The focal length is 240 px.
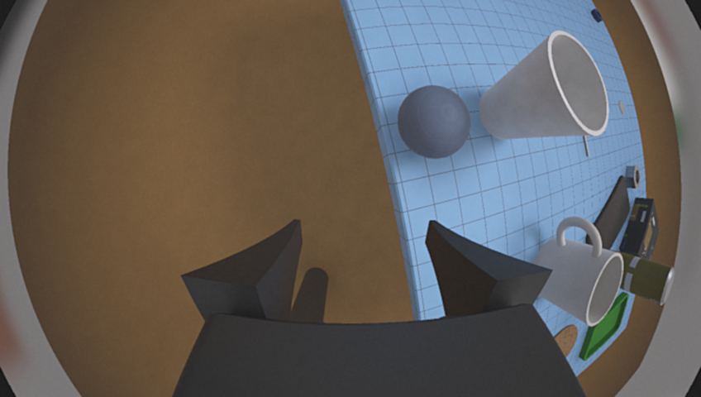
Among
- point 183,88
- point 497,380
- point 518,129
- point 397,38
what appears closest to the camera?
point 497,380

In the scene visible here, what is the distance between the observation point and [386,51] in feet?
0.632

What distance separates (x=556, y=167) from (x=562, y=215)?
0.058 metres

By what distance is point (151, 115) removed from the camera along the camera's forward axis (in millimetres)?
775

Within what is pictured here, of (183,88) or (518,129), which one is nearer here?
(518,129)

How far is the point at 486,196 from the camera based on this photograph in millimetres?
205

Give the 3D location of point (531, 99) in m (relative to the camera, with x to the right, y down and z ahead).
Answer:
(0.121, -0.066, 0.120)

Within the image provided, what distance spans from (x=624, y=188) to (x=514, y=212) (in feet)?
0.915

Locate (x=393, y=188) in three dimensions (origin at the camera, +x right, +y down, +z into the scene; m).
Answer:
(0.038, -0.009, 0.213)

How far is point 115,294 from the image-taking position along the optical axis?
816mm

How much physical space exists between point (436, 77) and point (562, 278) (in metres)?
0.233

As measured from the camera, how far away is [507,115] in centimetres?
15.5

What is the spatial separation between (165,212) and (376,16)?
103.8cm

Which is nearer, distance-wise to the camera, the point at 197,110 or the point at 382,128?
the point at 382,128

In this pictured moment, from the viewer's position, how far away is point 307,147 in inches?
32.12

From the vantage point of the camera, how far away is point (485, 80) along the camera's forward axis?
0.198m

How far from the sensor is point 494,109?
170mm
